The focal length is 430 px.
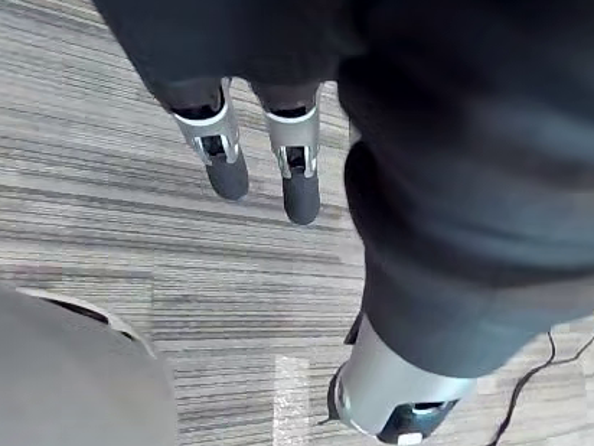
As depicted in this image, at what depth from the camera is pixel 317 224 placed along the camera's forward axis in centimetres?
66.1

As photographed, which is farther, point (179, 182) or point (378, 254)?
point (179, 182)

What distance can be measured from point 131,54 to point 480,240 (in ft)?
0.257

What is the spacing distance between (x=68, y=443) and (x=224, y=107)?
0.114 metres

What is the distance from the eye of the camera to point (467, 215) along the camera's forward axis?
0.227ft

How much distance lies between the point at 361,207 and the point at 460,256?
2.3 cm

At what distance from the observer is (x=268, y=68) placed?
0.295ft

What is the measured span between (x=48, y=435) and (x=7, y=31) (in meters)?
0.558

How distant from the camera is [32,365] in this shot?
0.455 ft

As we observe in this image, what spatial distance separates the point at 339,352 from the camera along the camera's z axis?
63.1cm

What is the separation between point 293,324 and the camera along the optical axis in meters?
0.612

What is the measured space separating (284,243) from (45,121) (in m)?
0.309

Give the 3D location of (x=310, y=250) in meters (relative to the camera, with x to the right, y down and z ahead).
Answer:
(0.022, 0.042, 0.647)

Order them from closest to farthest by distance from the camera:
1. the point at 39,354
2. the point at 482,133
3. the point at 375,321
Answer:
the point at 482,133 → the point at 375,321 → the point at 39,354

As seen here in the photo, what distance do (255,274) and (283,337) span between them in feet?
0.311

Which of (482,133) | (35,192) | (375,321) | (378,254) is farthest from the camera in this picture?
(35,192)

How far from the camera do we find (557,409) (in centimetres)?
79.5

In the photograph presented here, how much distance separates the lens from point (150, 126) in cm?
59.4

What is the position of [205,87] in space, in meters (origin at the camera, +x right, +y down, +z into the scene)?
(-0.023, -0.034, 0.121)

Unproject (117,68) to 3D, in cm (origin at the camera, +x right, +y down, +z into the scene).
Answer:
(-21.4, -18.3, 59.2)

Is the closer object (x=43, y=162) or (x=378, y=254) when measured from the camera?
(x=378, y=254)

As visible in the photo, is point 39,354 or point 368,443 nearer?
point 39,354

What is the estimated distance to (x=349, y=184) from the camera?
10.0 centimetres
